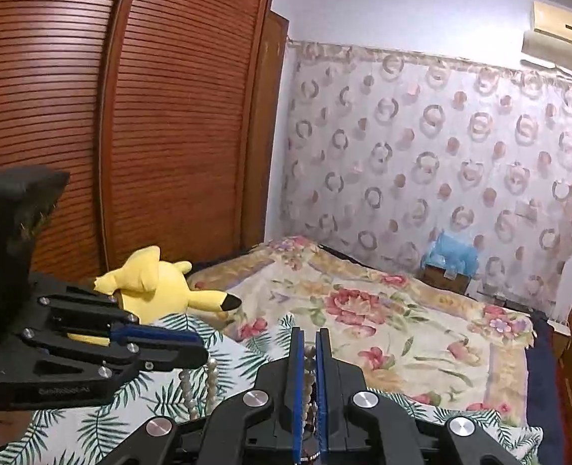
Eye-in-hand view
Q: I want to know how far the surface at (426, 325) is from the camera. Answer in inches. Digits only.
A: 41.7
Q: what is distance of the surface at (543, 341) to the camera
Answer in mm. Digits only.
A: 902
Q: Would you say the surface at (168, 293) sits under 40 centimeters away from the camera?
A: nope
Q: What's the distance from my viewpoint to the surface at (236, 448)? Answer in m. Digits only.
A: 0.057
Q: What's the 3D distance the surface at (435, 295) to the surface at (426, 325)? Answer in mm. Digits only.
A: 255
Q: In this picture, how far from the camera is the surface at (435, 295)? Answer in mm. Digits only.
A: 1260
